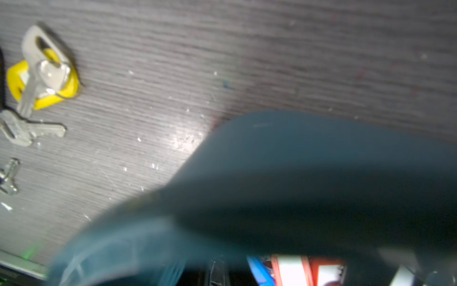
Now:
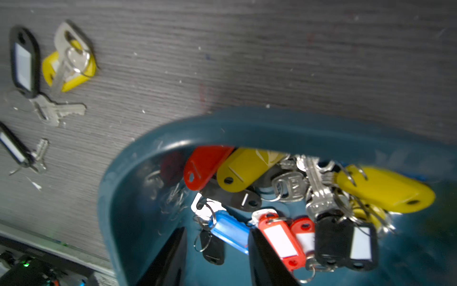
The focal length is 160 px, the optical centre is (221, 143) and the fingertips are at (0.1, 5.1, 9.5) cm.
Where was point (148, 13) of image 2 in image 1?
[150, 24]
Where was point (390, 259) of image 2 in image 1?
out of view
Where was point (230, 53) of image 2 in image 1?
[255, 83]
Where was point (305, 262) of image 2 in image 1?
out of view
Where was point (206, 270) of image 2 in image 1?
out of view
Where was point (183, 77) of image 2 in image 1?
[192, 106]
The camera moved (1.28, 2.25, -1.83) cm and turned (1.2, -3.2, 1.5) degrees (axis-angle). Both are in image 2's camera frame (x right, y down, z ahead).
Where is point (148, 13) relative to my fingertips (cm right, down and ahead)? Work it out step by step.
In image 1: (150, 24)
Lens distortion: small, but non-square pixels can throw off triangulation
Depth ~ 8.8 cm
Right of the camera ~ -4.0 cm
Down from the camera ~ -6.7 cm
From the fingertips = (right, down, depth) - fingertips = (-4.0, -6.7, 8.8) - (0.1, 5.1, 9.5) = (-4.1, -11.8, -0.7) cm
Between the fingers? no
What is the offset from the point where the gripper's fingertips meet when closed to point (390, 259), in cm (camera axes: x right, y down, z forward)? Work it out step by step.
In image 1: out of view, so can't triangulate
Depth ~ 10.9 cm
Right of the camera ~ 11.6 cm
Down from the camera ~ 7.4 cm
From the fingertips = (right, down, depth) - fingertips = (11.6, 7.4, 10.9) - (0.1, 5.1, 9.5) = (11.5, 2.3, 1.4) cm
Between the fingers? no
